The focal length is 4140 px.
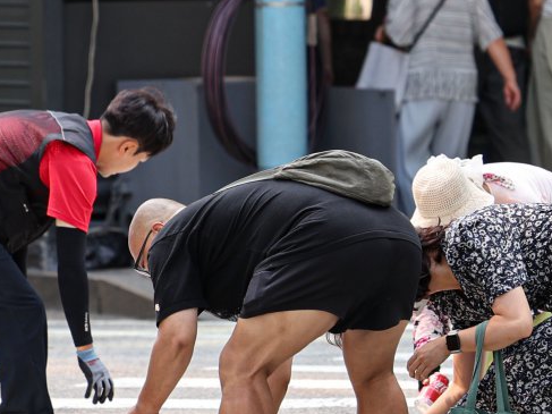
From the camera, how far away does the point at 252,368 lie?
13.0 metres

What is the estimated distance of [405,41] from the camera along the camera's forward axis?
25.8 metres

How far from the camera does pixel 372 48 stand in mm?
26608

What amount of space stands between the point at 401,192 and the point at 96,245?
6.66ft

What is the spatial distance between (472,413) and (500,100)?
1357cm

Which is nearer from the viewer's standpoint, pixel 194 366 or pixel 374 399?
pixel 374 399

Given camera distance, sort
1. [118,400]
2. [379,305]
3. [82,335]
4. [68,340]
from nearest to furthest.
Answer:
[379,305], [82,335], [118,400], [68,340]

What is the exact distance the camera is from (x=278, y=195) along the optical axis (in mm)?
13198

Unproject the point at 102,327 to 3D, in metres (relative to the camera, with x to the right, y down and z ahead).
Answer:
(-1.04, 0.72, 24.76)

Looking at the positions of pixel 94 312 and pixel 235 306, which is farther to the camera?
pixel 94 312

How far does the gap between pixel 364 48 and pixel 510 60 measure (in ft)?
20.4

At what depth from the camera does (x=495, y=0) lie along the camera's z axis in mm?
26664

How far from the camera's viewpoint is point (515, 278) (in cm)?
1307

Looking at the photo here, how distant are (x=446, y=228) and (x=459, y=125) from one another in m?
12.6

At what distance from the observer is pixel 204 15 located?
2973 centimetres

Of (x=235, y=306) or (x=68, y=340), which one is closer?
(x=235, y=306)

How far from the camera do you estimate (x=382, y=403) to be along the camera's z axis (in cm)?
1332

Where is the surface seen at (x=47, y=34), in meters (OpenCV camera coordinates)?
(-1.60, -1.21, 28.98)

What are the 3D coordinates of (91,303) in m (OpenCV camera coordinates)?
(-1.17, 0.61, 26.26)

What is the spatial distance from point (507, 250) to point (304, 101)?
13.5 m

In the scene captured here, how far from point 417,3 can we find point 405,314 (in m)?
12.4

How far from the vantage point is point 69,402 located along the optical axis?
19664 millimetres

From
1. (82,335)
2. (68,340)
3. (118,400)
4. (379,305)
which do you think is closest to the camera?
(379,305)
